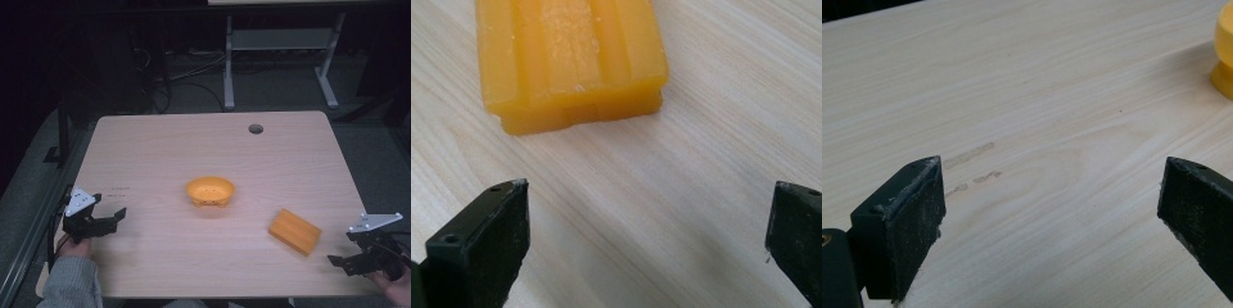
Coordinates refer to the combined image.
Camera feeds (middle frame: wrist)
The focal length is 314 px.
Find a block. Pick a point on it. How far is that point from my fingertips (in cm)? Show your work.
Where the fingertips would meet: at (642, 190), depth ≈ 11.2 cm
Block: at (568, 58), depth ≈ 11.9 cm
Ahead = object depth - fingertip depth = 11.9 - 11.2 = 0.7 cm
Right of the fingertips ≈ -2.8 cm
Down from the fingertips ≈ -5.0 cm
Total distance = √(ahead² + right² + down²) = √(0.7² + (-2.8)² + (-5.0)²) = 5.8 cm
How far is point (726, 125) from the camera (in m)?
0.14
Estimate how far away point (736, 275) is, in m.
0.12
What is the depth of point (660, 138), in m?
0.14
